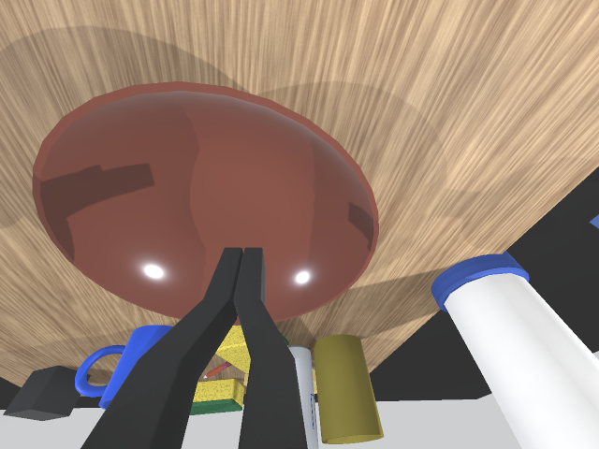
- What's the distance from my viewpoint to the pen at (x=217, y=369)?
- 15.6 inches
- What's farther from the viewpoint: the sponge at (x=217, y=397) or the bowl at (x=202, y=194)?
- the sponge
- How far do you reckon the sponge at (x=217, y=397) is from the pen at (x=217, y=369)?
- 2.9 inches
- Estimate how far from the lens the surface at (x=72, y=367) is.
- 14.7 inches
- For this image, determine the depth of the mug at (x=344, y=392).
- 11.6 inches
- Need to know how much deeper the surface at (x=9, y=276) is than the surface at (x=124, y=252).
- 2.1 inches
